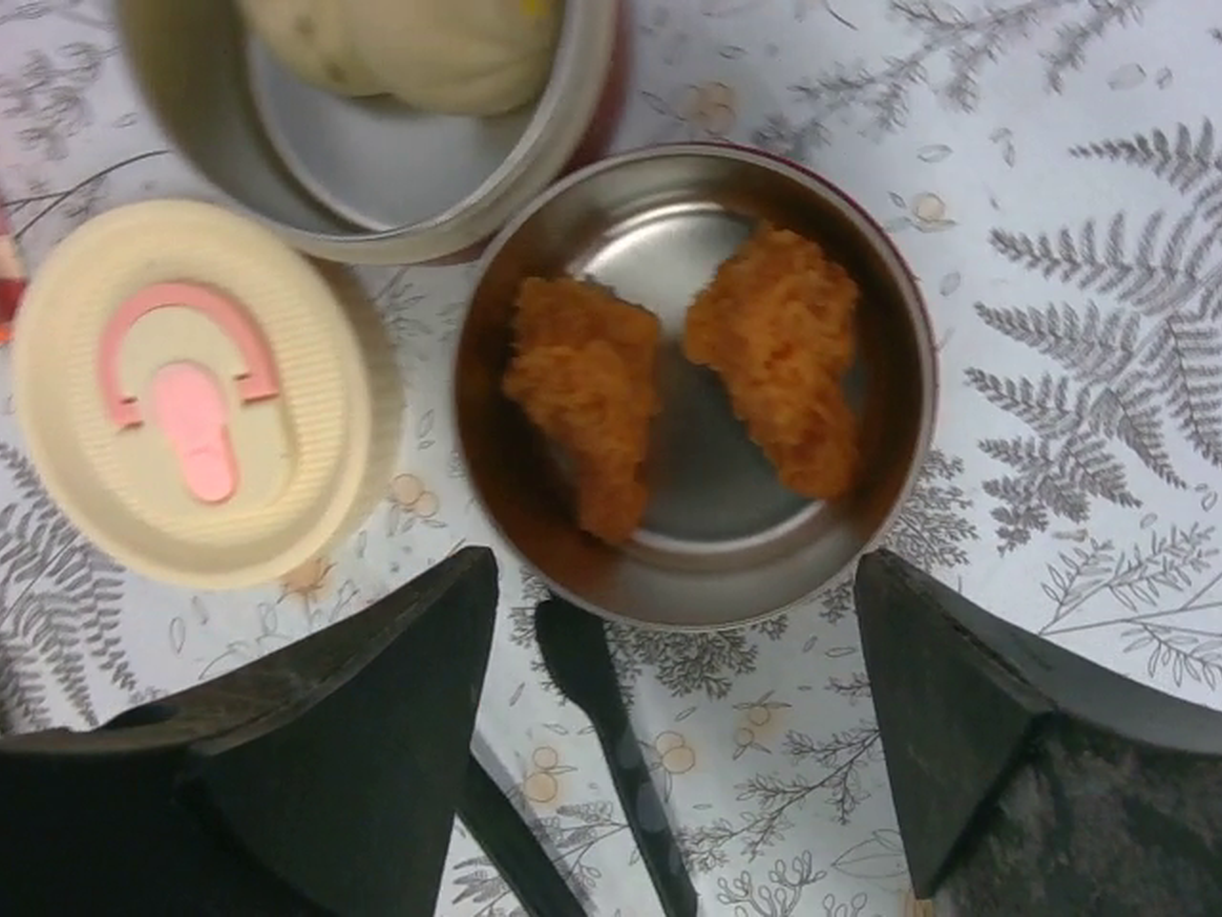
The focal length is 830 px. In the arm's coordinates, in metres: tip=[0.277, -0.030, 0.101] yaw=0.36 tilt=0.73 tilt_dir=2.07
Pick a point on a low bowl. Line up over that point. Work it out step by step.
Low bowl: pixel (736, 549)
Spot straight below the gripper: (718, 481)
Error right in the image ~ 0.006 m
Error up in the image ~ -0.019 m
Image right, in the arm's axes = (cos(yaw), sin(yaw)) = (cos(0.36), sin(0.36)) = (0.936, 0.352)
Image up, in the arm's axes = (-sin(yaw), cos(yaw)) = (-0.352, 0.936)
Move = error right * image right + error up * image up = 0.006 * (0.936, 0.352) + (-0.019) * (-0.352, 0.936) = (0.012, -0.016) m
New position = tip + move = (0.277, -0.030) + (0.012, -0.016) = (0.289, -0.046) m
Distance to move = sqrt(0.012**2 + (-0.016)**2) = 0.02000 m
Already lined up (within 0.02 m)? 0.02000 >= 0.02, so no
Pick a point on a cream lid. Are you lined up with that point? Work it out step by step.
Cream lid: pixel (209, 409)
Spot straight below the gripper: (718, 481)
Error right in the image ~ -0.147 m
Error up in the image ~ 0.021 m
Image right, in the arm's axes = (cos(yaw), sin(yaw)) = (cos(0.36), sin(0.36)) = (0.936, 0.352)
Image up, in the arm's axes = (-sin(yaw), cos(yaw)) = (-0.352, 0.936)
Move = error right * image right + error up * image up = -0.147 * (0.936, 0.352) + 0.021 * (-0.352, 0.936) = (-0.145, -0.032) m
New position = tip + move = (0.277, -0.030) + (-0.145, -0.032) = (0.132, -0.062) m
Distance to move = sqrt((-0.145)**2 + (-0.032)**2) = 0.148 m
Lined up (within 0.02 m)? 0.148 >= 0.02, so no
